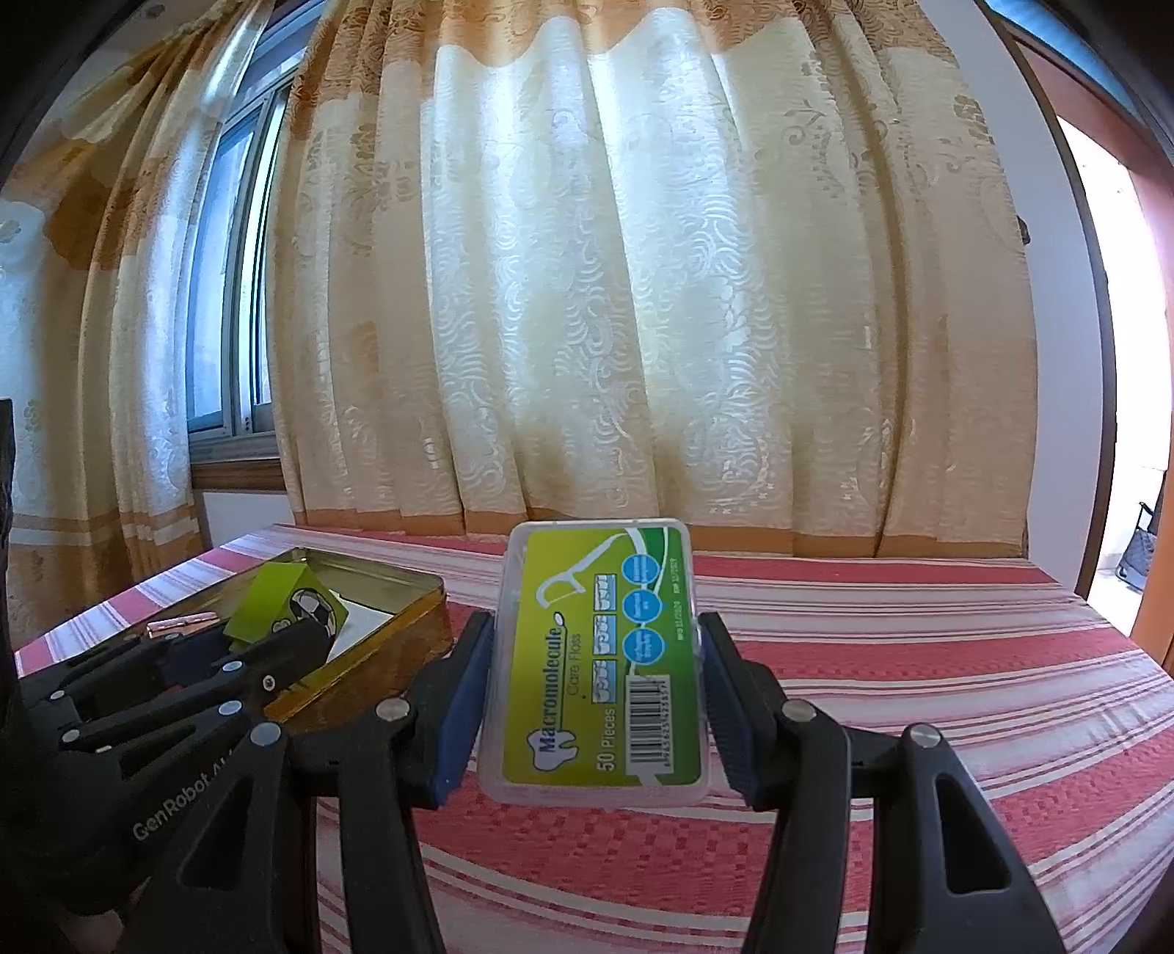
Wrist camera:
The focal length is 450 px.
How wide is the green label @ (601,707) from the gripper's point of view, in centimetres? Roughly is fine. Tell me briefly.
The estimated width of the green label @ (601,707) is 4 centimetres.

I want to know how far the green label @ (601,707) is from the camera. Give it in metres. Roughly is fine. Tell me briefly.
Seen from the camera, the green label @ (601,707) lies at a depth of 0.09 metres.

